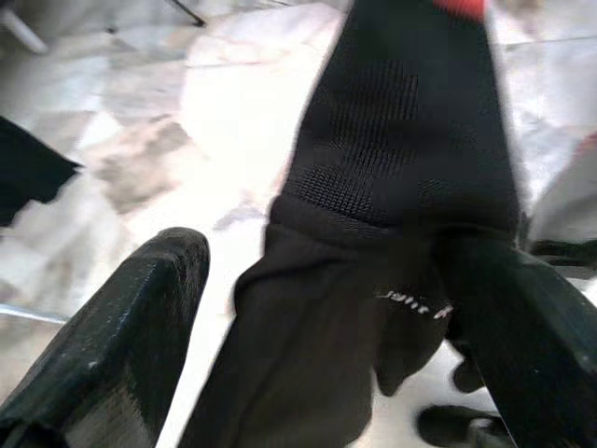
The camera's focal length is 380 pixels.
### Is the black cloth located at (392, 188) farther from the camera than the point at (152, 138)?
no

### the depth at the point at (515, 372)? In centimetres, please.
6.8 centimetres

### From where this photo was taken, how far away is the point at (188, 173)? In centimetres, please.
105.7 centimetres

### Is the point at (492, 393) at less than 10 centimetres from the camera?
yes

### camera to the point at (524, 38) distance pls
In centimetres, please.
98.2 centimetres

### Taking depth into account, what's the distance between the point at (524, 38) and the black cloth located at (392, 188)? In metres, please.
1.157 metres

